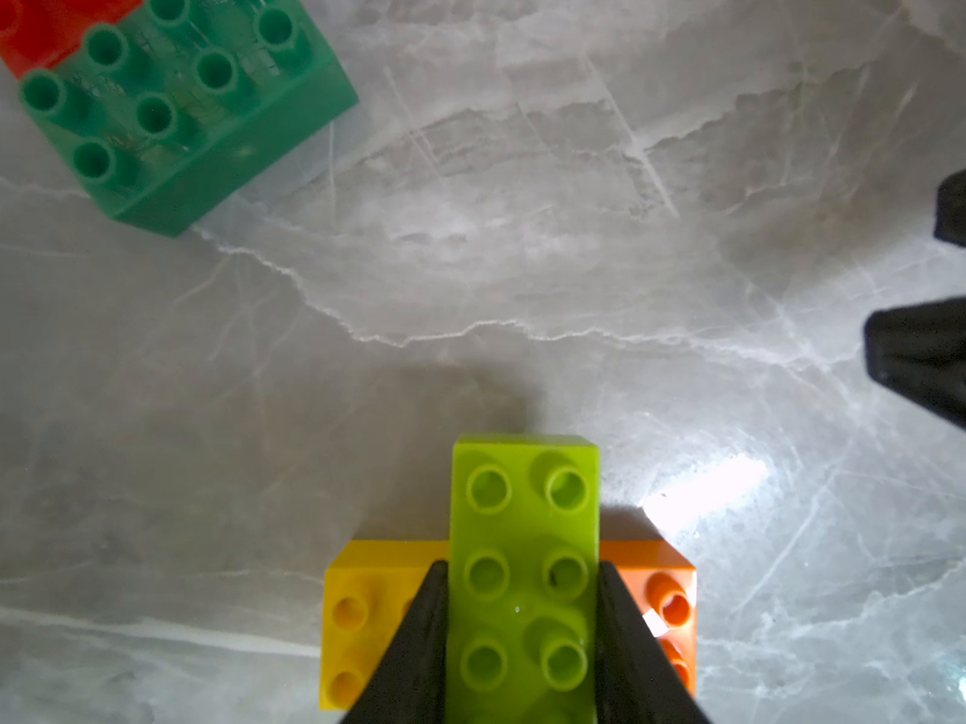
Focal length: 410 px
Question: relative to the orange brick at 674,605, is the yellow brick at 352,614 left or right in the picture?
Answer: left

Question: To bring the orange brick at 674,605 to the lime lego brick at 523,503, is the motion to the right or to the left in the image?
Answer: left

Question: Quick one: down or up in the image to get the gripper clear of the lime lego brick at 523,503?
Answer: down

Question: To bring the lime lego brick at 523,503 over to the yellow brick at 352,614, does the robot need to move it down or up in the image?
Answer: down

